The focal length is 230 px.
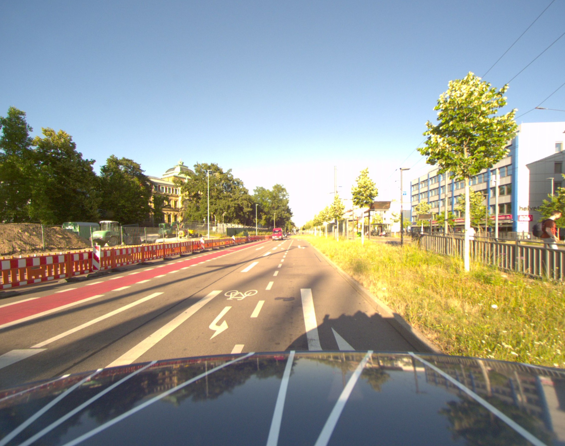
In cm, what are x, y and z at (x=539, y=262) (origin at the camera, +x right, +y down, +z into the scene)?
(615, 94, 515)

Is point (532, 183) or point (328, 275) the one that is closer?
point (328, 275)

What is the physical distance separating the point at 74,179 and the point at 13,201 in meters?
8.29

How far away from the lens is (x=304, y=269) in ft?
31.9

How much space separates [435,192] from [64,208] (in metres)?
80.0

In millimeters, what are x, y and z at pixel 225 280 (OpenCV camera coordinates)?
(-1998, 2063, 8162)

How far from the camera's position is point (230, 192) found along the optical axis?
8062cm

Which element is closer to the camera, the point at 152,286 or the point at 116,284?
the point at 152,286

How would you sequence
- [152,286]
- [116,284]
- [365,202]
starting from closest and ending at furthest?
[152,286]
[116,284]
[365,202]

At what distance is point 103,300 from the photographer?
20.9 feet

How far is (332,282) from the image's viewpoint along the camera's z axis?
7.16 meters

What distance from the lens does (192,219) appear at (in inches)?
3052

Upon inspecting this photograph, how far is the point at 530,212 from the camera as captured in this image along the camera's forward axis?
36.9 metres

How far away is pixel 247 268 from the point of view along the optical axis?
10668 millimetres

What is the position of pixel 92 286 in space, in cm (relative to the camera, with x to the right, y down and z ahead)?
(-674, 230, 842)

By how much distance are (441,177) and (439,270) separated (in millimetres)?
3140

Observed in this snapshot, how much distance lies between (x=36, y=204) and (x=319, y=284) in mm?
43993

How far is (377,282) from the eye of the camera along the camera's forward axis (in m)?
6.44

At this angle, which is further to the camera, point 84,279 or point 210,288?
point 84,279

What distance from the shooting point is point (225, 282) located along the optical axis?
789 centimetres

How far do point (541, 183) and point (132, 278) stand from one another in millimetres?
57419

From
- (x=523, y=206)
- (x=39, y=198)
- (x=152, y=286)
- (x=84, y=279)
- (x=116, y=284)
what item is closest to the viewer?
(x=152, y=286)

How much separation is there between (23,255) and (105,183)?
3327 centimetres
